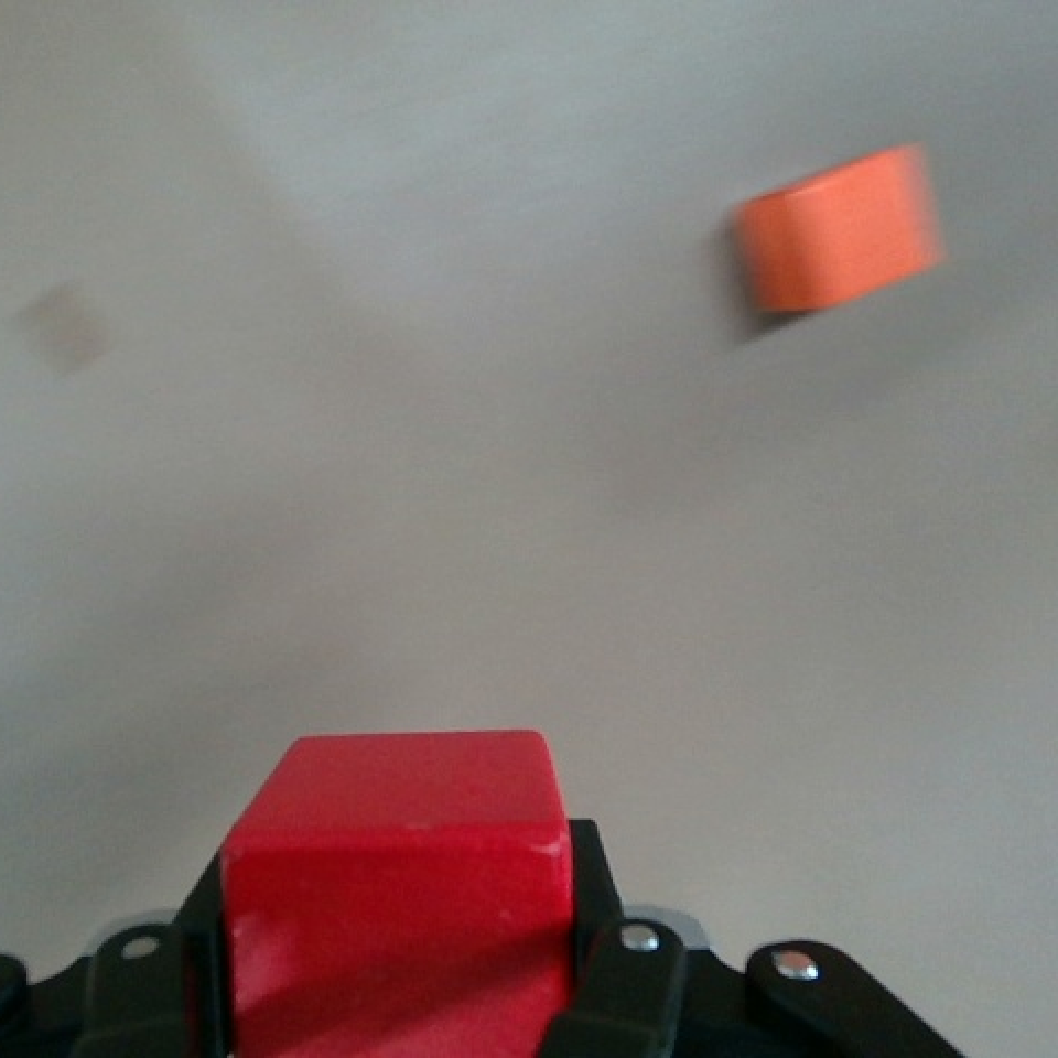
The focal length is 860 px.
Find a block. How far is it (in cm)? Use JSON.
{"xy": [397, 865], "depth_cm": 11.6}
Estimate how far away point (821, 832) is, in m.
0.464
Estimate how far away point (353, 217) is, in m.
0.344
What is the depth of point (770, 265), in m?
0.379
